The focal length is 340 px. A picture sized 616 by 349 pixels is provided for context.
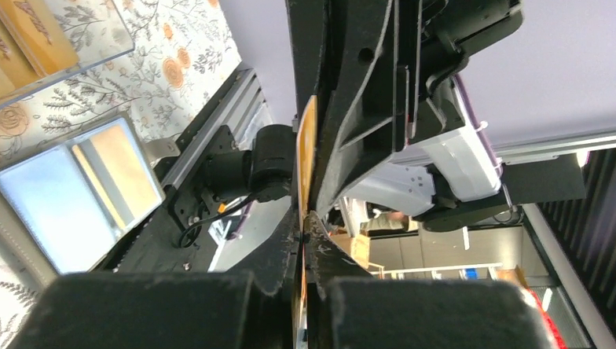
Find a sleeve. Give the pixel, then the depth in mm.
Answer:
(121, 162), 320 mm

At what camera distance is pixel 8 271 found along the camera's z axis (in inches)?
8.83

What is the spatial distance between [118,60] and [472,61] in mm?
594

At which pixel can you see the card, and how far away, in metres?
[307, 148], 0.142 metres

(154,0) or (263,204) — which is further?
(263,204)

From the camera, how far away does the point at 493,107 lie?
2.283 ft

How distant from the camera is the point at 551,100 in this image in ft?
2.219

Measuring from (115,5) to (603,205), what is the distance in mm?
4528

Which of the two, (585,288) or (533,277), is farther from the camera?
(533,277)

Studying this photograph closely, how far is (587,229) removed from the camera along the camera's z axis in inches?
145.35

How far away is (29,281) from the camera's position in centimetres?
23.6

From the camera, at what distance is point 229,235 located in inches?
19.77

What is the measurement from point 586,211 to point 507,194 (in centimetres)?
432.4

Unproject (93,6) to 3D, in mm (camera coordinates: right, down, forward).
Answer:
(-211, -165, 327)

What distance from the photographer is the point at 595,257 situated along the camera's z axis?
360.7 cm

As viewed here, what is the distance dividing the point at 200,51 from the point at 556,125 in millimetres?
724

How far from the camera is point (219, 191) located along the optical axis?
451 mm

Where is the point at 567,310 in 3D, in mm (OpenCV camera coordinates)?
(2947, 1548, 3811)

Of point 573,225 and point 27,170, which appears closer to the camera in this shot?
point 27,170
